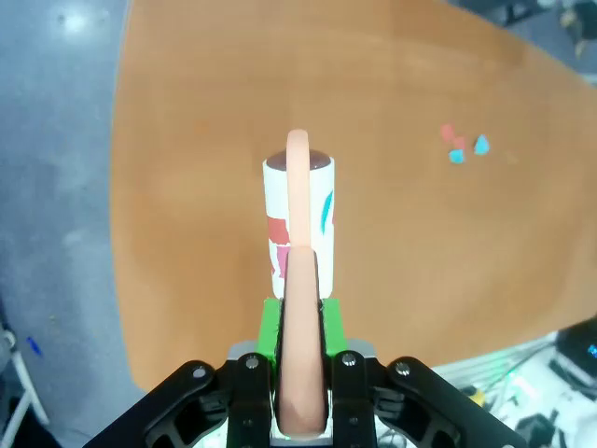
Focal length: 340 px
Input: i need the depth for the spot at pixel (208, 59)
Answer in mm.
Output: 344
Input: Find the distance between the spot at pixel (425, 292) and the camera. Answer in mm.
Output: 491
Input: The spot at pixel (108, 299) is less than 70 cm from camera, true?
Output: No
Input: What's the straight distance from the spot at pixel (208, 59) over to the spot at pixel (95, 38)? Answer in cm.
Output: 107.6
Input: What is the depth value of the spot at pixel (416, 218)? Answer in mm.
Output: 454
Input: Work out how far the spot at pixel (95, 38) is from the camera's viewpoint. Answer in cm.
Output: 98.7
